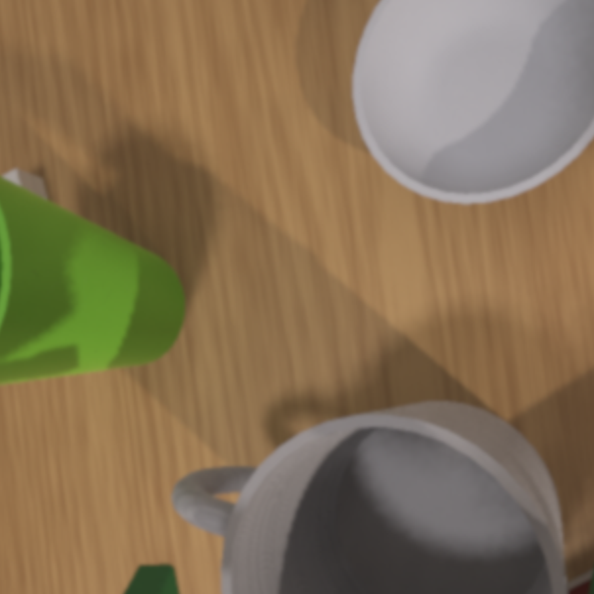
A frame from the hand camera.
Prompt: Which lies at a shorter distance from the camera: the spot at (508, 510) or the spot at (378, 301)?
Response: the spot at (508, 510)

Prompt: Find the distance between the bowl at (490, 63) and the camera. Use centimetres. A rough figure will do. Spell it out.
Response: twenty-one centimetres

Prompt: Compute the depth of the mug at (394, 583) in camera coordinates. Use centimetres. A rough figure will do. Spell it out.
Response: twenty centimetres

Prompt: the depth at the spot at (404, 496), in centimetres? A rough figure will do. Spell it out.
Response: twenty centimetres

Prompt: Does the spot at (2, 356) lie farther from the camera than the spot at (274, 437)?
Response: no

